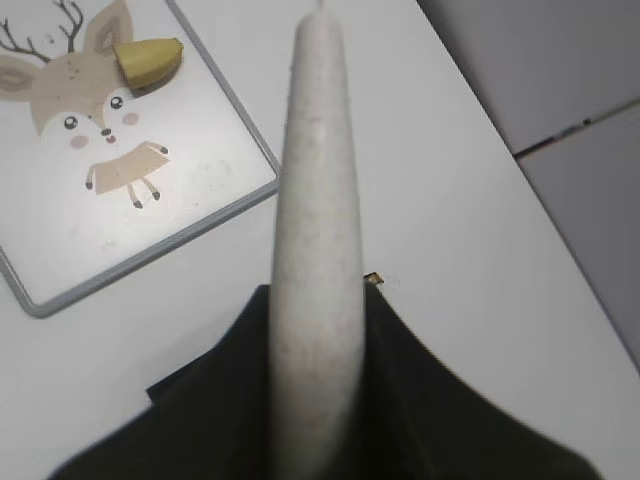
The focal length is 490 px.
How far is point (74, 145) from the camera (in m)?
0.387
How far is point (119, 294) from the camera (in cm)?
38.1
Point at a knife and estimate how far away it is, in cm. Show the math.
Pixel: (316, 171)
Edge pixels: (275, 242), (360, 242)
Size in pixels = 360 - 275 = 85 px
True size: about 1.8 cm
Distance = focal length * true size / size in pixels = 490 * 1.8 / 85 = 10.4 cm
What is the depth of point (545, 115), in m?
0.449
